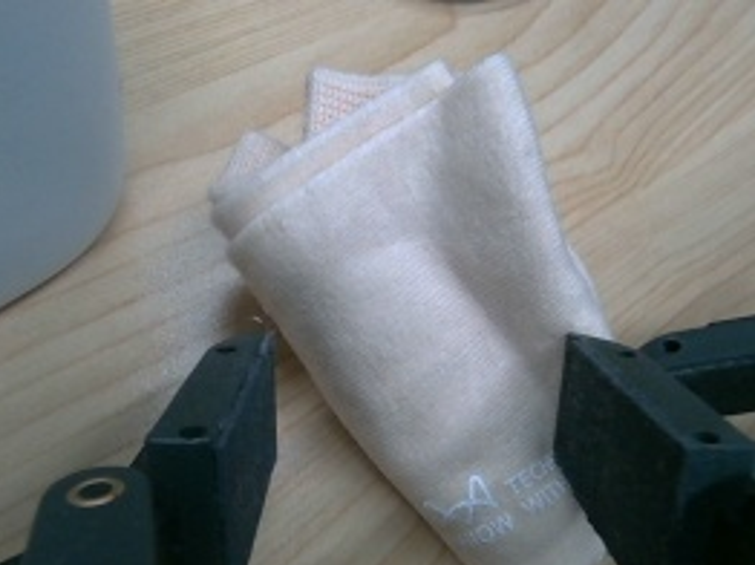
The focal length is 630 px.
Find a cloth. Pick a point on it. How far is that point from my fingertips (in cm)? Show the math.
Where the fingertips would meet: pixel (411, 388), depth ≈ 11.4 cm
Cloth: pixel (404, 260), depth ≈ 9.1 cm
Forward = object depth - fingertip depth = 9.1 - 11.4 = -2.3 cm
Right of the fingertips ≈ -0.3 cm
Down from the fingertips ≈ -2.0 cm
Total distance = sqrt(forward^2 + right^2 + down^2) = sqrt((-2.3)^2 + (-0.3)^2 + (-2.0)^2) = 3.1 cm
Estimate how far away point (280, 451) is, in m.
0.118
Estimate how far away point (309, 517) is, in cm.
11.4
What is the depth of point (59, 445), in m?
0.110
